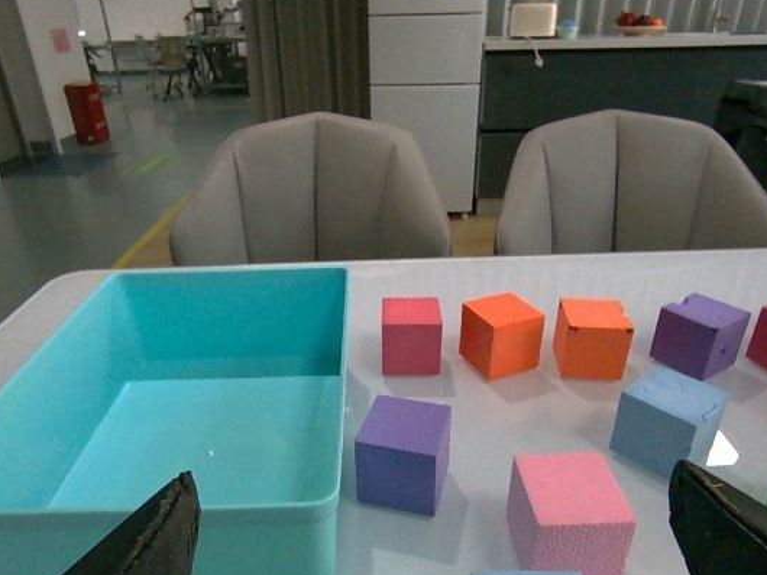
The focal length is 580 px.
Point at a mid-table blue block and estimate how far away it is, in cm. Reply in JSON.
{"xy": [670, 413], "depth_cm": 42.4}
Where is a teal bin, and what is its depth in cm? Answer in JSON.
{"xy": [207, 372], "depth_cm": 59.7}
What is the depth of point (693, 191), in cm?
97.5
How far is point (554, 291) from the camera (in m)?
0.76
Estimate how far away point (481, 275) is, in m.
0.81
